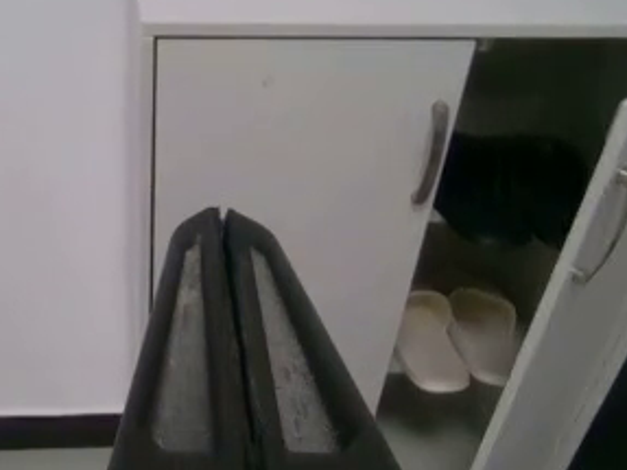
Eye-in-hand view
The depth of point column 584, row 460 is 90.9 centimetres.
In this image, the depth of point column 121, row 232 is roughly 73.6 centimetres.
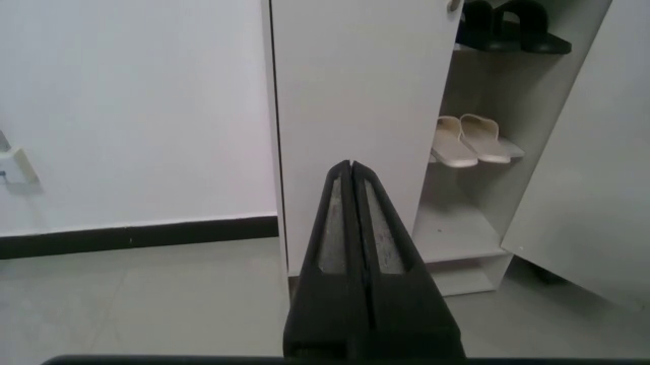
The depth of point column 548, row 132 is 48.2 centimetres.
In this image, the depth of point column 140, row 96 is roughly 55.9 centimetres.
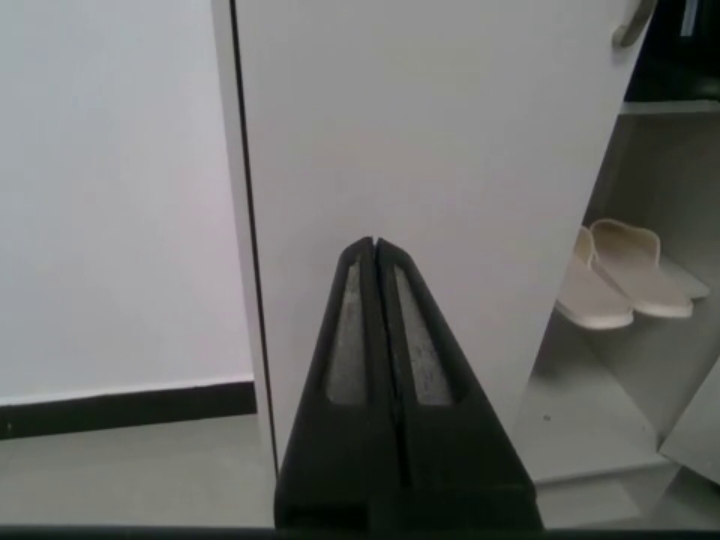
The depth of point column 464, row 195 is 27.0 centimetres.
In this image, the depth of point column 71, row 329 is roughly 52.9 centimetres.
